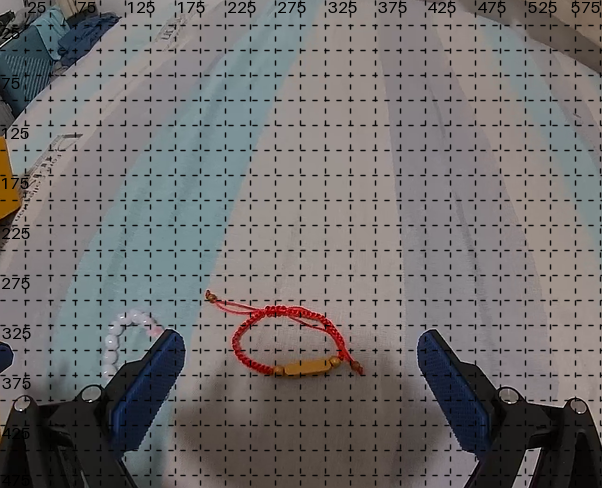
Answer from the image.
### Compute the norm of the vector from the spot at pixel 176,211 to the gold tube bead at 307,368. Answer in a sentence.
The Euclidean distance from the spot at pixel 176,211 to the gold tube bead at 307,368 measures 178 mm.

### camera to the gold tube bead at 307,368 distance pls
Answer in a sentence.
The photo places the gold tube bead at 307,368 at a depth of 169 mm.

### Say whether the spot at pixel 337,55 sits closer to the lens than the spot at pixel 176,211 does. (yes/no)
No

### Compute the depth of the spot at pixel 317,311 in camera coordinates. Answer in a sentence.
The scene depth at the spot at pixel 317,311 is 194 mm.

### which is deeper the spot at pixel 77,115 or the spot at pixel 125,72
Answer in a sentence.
Measured from the camera, the farther of the spot at pixel 77,115 and the spot at pixel 125,72 is the spot at pixel 125,72.

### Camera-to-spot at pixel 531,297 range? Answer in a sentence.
The range from the camera to the spot at pixel 531,297 is 189 mm.

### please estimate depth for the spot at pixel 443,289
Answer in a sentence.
The spot at pixel 443,289 lies at roughly 200 mm from the camera.

